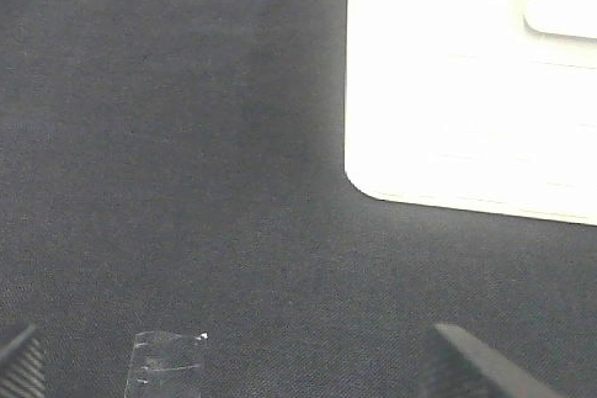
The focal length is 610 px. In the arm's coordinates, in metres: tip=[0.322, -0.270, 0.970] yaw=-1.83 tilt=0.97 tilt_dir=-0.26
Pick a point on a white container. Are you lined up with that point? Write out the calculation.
White container: pixel (483, 84)
Spot straight below the gripper: below the picture
Gap right in the picture ≈ 0.149 m
Gap up in the picture ≈ 0.216 m
Picture right, in the arm's axes = (cos(yaw), sin(yaw)) = (cos(-1.83), sin(-1.83)) = (-0.256, -0.967)
Picture up, in the arm's axes = (-sin(yaw), cos(yaw)) = (0.967, -0.256)
Move = gap right × picture right + gap up × picture up = 0.149 × (-0.256, -0.967) + 0.216 × (0.967, -0.256) = (0.171, -0.199) m
Goal = tip + move = (0.322, -0.270) + (0.171, -0.199) = (0.493, -0.469) m
Distance to move = √(0.171² + (-0.199)²) = 0.262 m
Lined up (within 0.02 m)? 0.262 ≥ 0.02, so no
